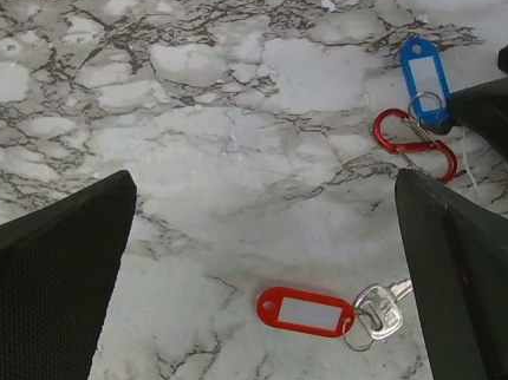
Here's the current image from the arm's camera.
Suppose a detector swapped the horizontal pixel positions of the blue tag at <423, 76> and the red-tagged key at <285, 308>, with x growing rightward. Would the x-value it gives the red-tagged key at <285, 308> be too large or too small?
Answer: too large
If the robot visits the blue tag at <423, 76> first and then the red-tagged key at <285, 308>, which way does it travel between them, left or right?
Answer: left
